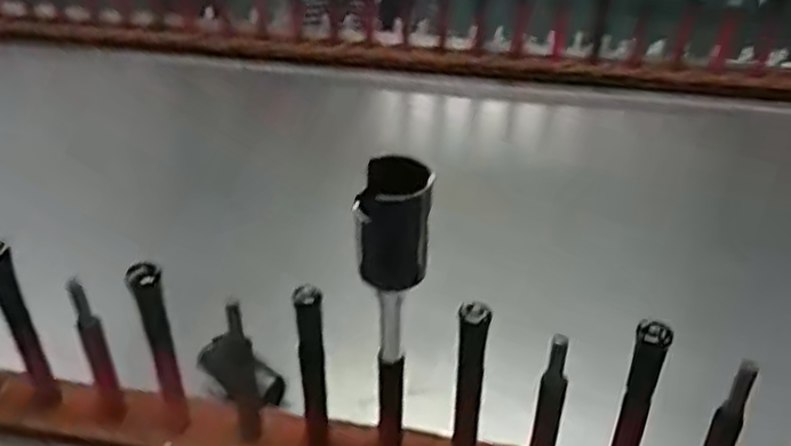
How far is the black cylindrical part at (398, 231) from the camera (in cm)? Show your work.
Opposite edges: (397, 154), (385, 291)
True size ≈ 7.5 cm
Size in pixels = √((397 - 385)² + (291 - 154)²) = 138 px
Focal length ≈ 760 px
Depth = focal length × true size / size in pixels = 760 × 7.5 / 138 = 41.3 cm
